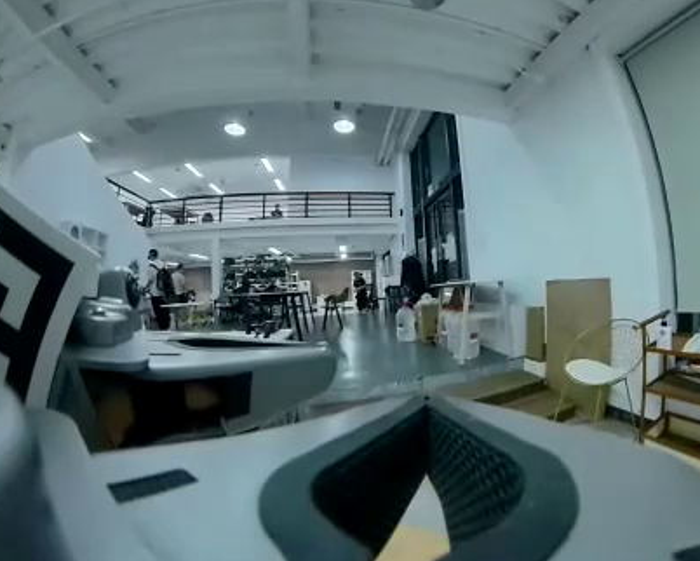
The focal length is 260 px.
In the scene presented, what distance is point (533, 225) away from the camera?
1886 mm

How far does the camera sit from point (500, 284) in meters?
2.024

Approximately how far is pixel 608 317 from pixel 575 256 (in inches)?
20.58

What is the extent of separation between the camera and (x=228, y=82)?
1818mm

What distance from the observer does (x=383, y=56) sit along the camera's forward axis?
173.0cm

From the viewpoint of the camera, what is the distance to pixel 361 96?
77.17 inches

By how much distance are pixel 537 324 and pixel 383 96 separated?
7.855 feet

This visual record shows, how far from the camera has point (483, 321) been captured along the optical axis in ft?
8.322

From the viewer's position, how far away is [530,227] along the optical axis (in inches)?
76.39

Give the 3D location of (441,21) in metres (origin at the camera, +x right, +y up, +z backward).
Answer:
(0.516, 1.843, -1.304)

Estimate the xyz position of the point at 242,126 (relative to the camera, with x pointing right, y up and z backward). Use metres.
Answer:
(-2.803, 3.678, -5.997)

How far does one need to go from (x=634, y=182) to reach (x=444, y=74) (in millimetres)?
1807

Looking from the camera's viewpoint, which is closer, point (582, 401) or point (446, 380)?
point (582, 401)

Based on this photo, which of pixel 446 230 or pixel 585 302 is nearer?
pixel 585 302

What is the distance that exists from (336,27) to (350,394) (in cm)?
270.6

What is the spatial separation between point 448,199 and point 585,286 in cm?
344.0

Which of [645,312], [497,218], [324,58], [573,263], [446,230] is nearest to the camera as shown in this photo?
[645,312]

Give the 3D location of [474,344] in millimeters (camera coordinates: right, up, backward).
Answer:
(1144, -622, -2252)

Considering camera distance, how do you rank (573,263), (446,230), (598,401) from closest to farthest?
(598,401) < (573,263) < (446,230)

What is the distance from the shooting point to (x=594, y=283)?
4.184 feet

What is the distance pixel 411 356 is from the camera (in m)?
2.642

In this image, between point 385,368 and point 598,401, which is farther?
point 385,368

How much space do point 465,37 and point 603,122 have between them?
121.7 cm
